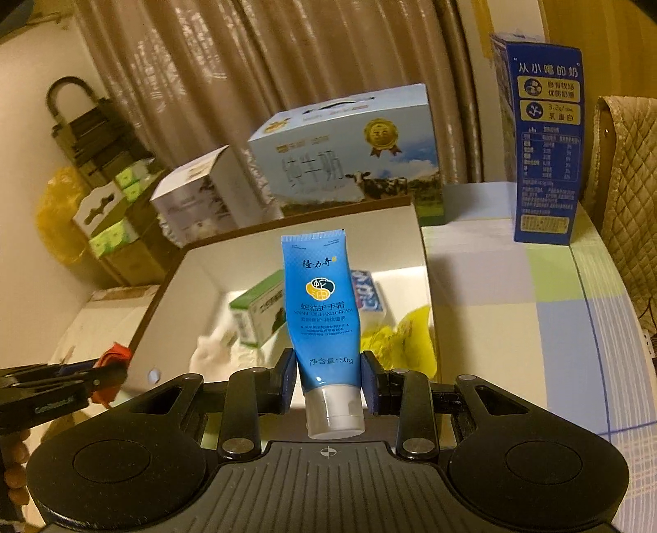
Distance from the spot at (99, 278) to the spot at (328, 292), in cm? Tell me briefly.
Answer: Somewhere around 174.0 centimetres.
Distance from the spot at (277, 450) to the spot at (76, 305), in cm? Tell me briefly.
Answer: Somewhere around 186.4 centimetres.
Distance from the spot at (379, 129) to the spot at (187, 204), in cm? Tell me briefly.
Answer: Somewhere around 33.6 centimetres.
Tell me the distance from the viewpoint to the spot at (187, 204). Give it in cm. Tell me briefly.
Answer: 47.8 centimetres.
Is the distance from the camera to the spot at (444, 227) smaller than the distance from the camera to the spot at (328, 292)?
Answer: nope
